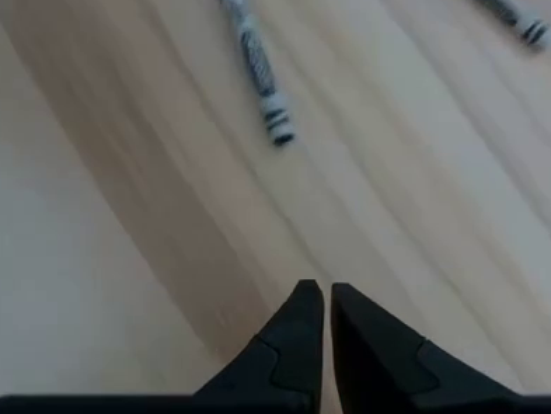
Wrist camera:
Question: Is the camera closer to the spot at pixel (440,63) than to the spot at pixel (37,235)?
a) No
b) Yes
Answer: a

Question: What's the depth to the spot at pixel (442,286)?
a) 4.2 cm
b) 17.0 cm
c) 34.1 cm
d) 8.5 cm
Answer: b

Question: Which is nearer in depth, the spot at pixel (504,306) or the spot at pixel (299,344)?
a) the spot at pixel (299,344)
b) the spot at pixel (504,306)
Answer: a

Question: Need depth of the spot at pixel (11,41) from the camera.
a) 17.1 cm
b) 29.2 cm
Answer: a

